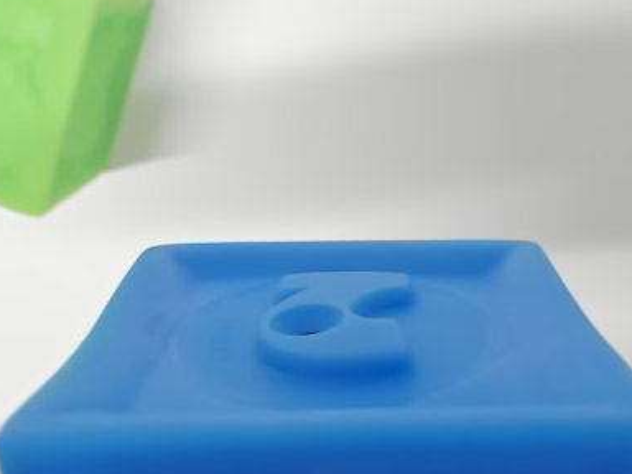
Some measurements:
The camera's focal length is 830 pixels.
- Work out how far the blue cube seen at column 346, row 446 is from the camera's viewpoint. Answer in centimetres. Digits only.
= 7
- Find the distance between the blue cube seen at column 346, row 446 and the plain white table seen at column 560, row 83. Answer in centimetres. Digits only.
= 19
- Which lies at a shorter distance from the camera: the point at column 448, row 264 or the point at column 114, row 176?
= point at column 448, row 264
